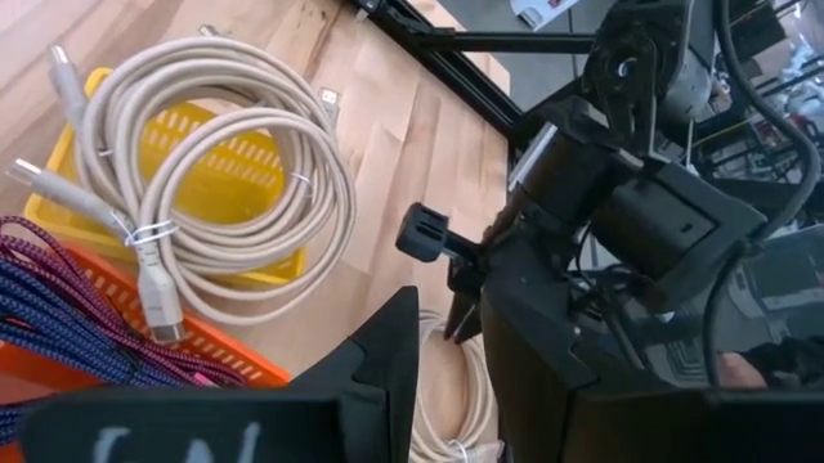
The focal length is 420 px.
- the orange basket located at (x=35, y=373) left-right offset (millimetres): left 222
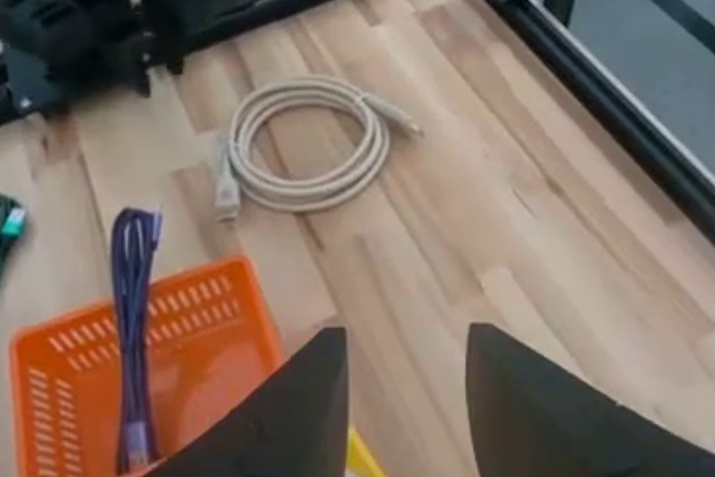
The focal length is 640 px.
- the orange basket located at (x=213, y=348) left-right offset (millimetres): left 103
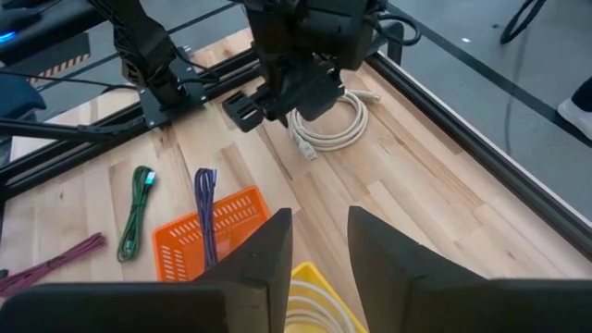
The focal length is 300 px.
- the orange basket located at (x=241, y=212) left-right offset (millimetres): left 85
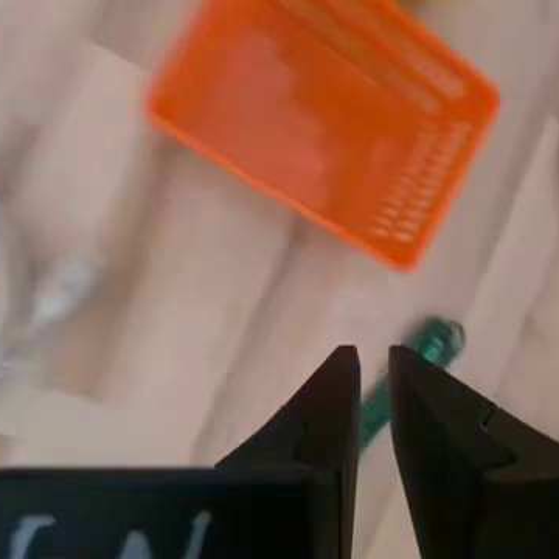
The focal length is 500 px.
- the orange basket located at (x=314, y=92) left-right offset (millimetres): left 20
